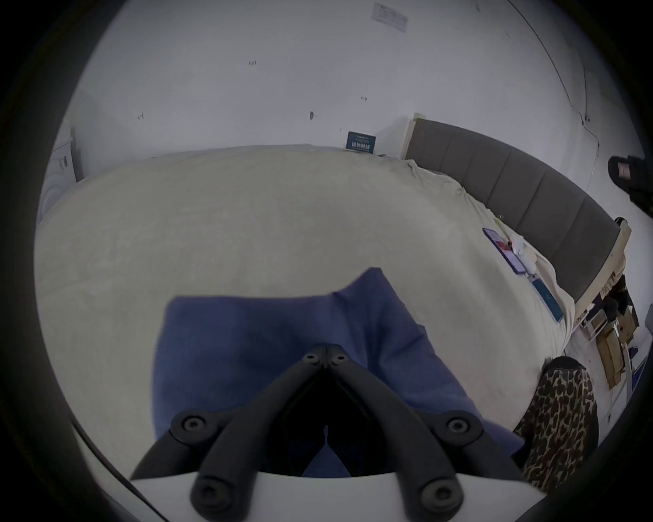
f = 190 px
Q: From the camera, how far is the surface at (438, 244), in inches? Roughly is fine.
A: 12 in
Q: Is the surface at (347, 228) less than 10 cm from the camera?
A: No
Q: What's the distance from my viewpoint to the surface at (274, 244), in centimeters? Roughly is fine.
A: 24 cm
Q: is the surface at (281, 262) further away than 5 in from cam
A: Yes
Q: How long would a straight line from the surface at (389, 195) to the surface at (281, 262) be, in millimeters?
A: 351 mm
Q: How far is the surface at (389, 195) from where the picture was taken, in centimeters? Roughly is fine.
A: 45 cm
